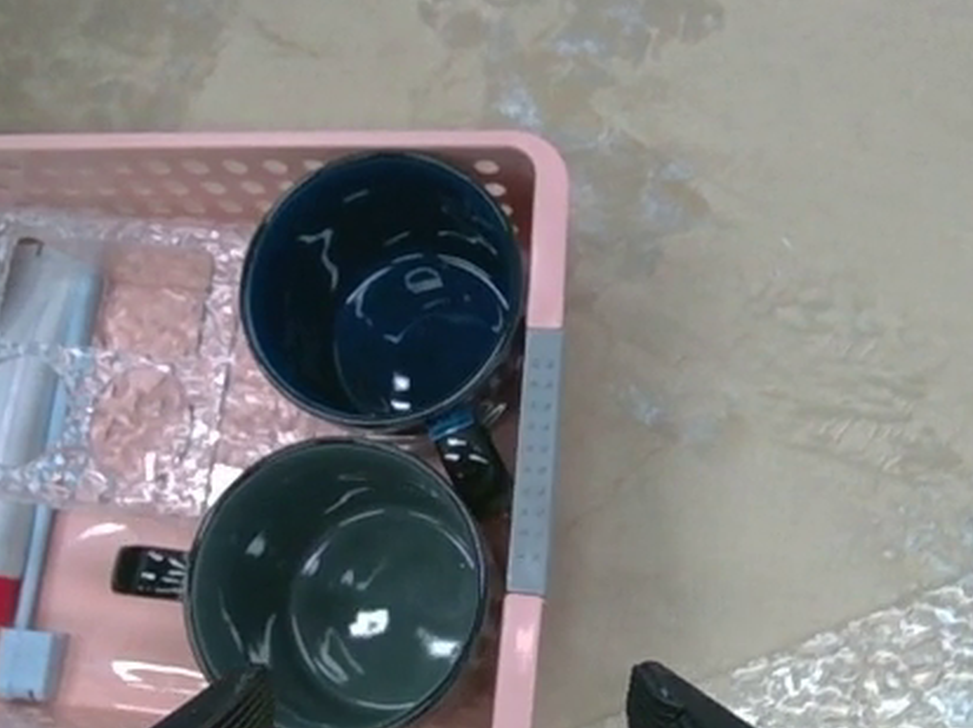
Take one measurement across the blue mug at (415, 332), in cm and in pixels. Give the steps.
Physical size: about 8.9 cm
Endpoints: (240, 319), (520, 341)
Apparent size = sqrt((520 - 240)^2 + (341 - 319)^2) = 281 px
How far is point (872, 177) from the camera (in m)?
0.38
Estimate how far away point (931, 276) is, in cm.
37.2
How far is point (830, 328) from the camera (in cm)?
37.4
